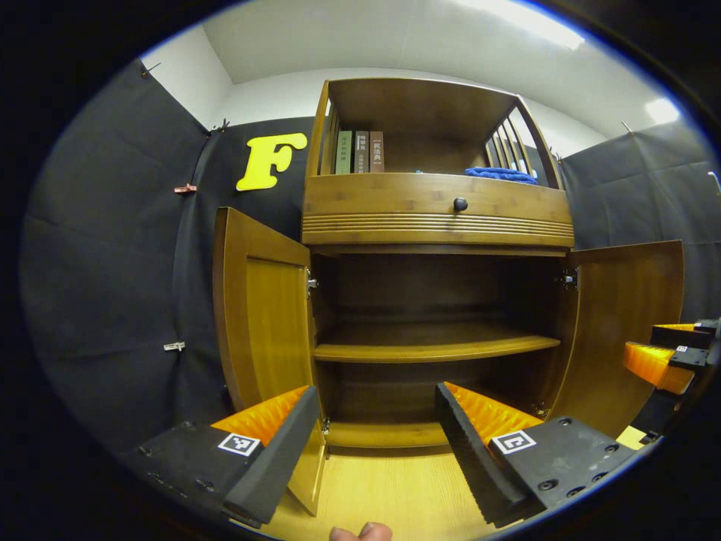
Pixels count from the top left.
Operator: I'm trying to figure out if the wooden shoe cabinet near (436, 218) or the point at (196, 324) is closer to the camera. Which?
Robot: the wooden shoe cabinet near (436, 218)
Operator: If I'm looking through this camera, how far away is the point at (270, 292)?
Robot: 24.7 centimetres
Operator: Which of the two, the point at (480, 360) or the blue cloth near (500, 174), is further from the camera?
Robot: the point at (480, 360)
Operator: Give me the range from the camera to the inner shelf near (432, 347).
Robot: 47.3 centimetres
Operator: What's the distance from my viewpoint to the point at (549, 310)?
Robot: 45.5 centimetres
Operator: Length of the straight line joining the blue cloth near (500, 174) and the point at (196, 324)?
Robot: 123.7 centimetres
